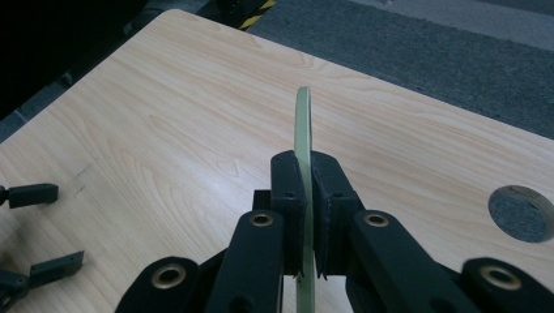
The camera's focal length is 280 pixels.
So how far away from us is the spot at pixel [401, 54] in this picture? (Unit: millimeters)
1127 mm
please estimate depth for the spot at pixel [337, 60]
(Unit: millimeters)
1167 mm
Give me the range from the camera to the spot at pixel [548, 213]. (Unit: millimeters)
239 mm
Camera distance of the spot at pixel [463, 132]? (Unit: millimeters)
280 mm
2400 mm — is the spot at pixel [297, 26] closer than that to the camera? Answer yes or no.
yes
Where along the depth axis is the spot at pixel [34, 258], counting from the camera? (Unit: millimeters)
287 mm
Give me the range from the camera to the spot at pixel [226, 174]. (Unit: millimeters)
298 mm
